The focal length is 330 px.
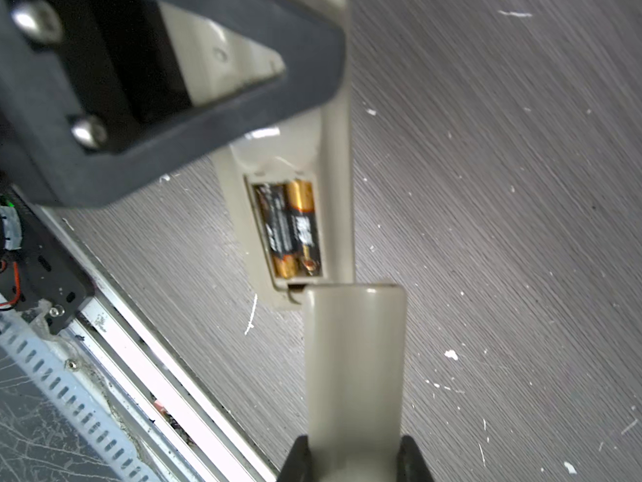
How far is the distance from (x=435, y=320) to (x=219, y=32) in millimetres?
236

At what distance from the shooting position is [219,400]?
0.307 metres

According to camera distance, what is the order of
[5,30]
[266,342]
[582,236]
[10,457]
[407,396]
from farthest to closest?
[10,457] → [266,342] → [407,396] → [582,236] → [5,30]

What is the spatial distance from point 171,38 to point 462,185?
21.2 cm

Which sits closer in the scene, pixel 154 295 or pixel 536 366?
pixel 536 366

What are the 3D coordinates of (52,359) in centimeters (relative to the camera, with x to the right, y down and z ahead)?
(-25.4, 10.7, 33.5)

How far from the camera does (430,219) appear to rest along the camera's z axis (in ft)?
0.835

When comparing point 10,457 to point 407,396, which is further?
point 10,457

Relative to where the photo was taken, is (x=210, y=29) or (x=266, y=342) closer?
(x=210, y=29)

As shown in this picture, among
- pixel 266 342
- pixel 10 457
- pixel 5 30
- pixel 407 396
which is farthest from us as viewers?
pixel 10 457

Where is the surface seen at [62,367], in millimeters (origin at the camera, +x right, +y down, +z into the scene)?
(-242, 113, 331)

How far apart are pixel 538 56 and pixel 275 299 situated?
244 mm

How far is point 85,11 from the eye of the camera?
3.33 inches

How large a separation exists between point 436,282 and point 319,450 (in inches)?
7.89

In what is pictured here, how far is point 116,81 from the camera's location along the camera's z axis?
0.310 feet

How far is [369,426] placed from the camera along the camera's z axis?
0.259 feet

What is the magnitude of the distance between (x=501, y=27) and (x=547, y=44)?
34mm

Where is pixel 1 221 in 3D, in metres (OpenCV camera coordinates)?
(-0.268, -0.014, 0.310)

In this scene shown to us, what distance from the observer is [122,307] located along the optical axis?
31.8 cm

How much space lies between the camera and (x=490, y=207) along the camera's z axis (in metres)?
0.244

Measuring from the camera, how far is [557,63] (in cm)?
22.7

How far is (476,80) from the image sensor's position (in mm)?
239

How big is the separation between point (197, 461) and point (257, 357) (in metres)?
0.119
